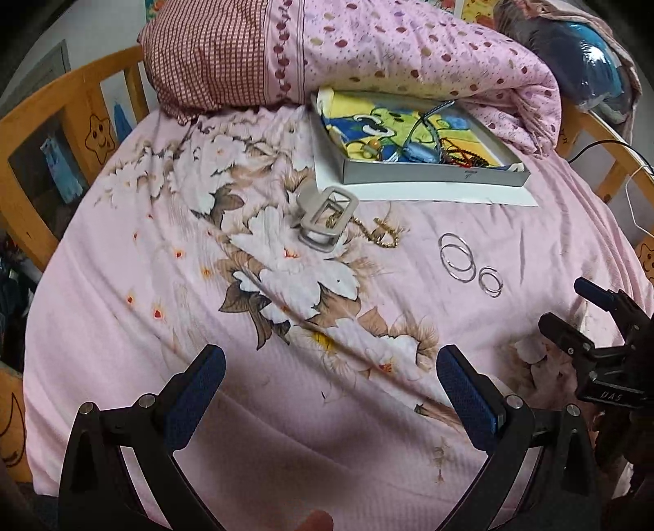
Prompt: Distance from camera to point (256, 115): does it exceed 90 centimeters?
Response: Nope

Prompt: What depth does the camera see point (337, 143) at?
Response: Close to 25.6 centimeters.

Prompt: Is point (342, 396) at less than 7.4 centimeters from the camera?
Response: Nope

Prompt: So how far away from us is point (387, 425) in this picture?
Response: Roughly 14.1 centimeters.

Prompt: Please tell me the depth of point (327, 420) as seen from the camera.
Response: Estimated at 14.3 centimeters.

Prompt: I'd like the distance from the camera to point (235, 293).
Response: Depth: 18.0 centimeters.

